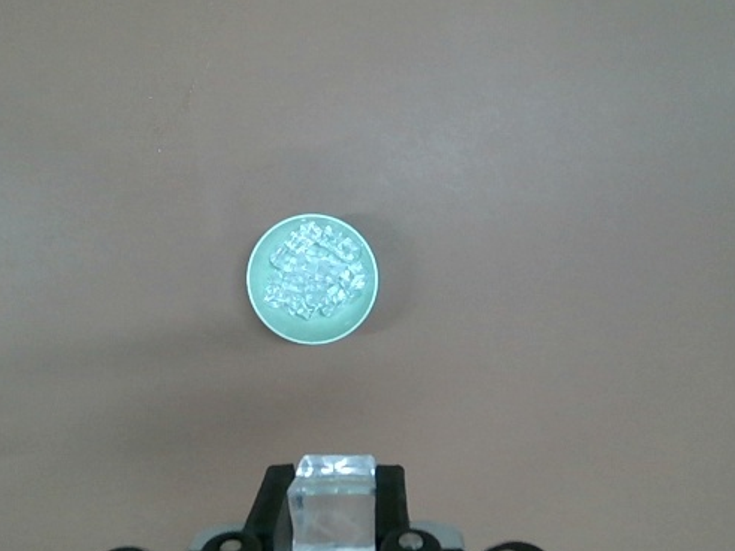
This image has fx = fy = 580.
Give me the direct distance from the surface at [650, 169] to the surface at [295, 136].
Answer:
Best guess: 39.1 centimeters.
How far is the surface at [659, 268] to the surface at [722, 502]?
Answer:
Looks like 29.2 centimeters.
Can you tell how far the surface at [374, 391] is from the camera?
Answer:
Maybe 65.1 centimeters.
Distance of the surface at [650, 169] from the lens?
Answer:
It's 63.3 centimeters away.
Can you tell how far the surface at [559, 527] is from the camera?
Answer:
That's 66.8 centimeters.
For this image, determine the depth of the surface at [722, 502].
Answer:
The depth is 66.8 centimeters.
